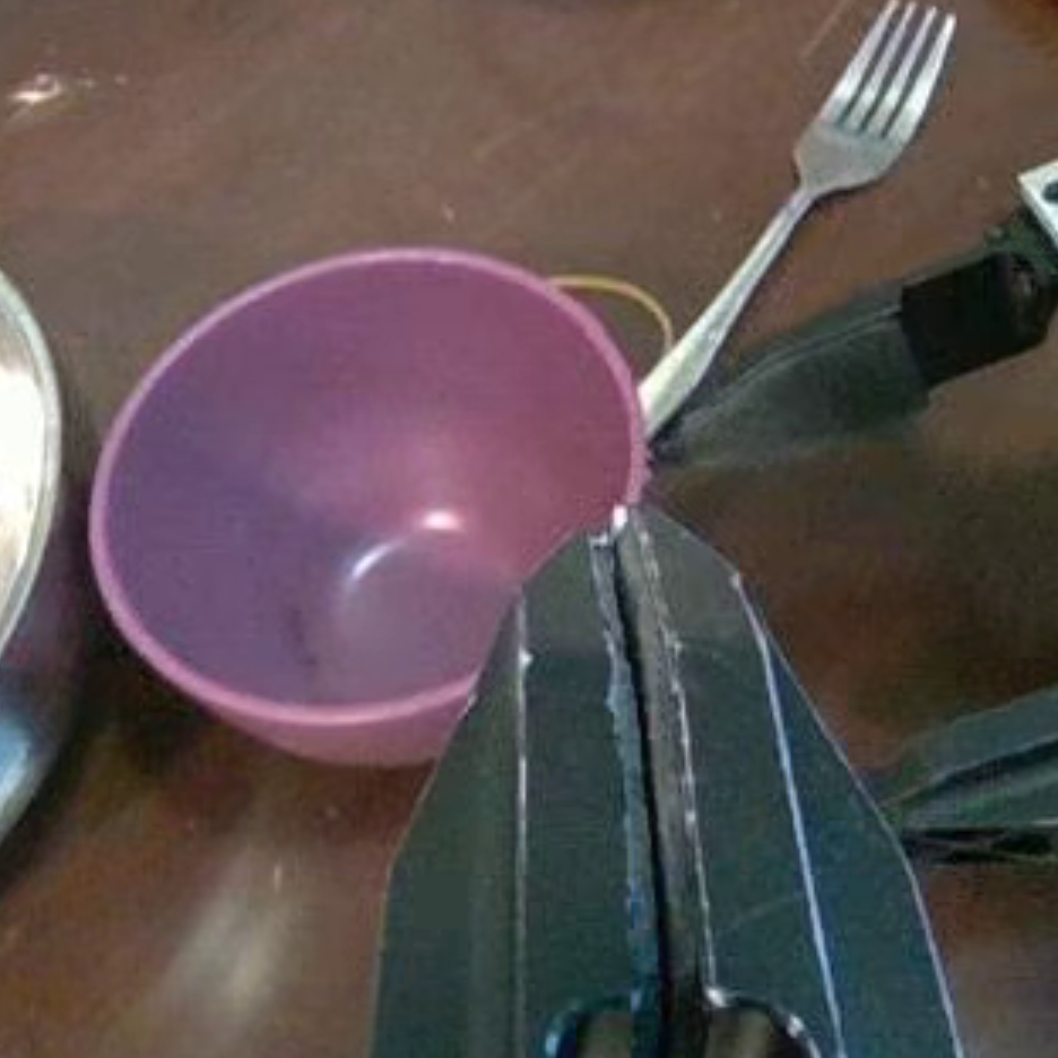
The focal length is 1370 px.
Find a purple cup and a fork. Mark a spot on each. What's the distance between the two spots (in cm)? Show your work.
Purple cup: pixel (350, 462), depth ≈ 28.8 cm
Fork: pixel (869, 113), depth ≈ 35.6 cm
Offset across the image ≈ 15.5 cm
Depth offset = 35.6 - 28.8 = 6.8 cm
Straight-line distance = sqrt(offset across the image^2 + depth offset^2) = sqrt(15.5^2 + 6.8^2) = 16.9 cm
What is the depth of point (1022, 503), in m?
0.278
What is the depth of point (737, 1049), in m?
0.066
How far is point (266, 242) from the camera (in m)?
0.369
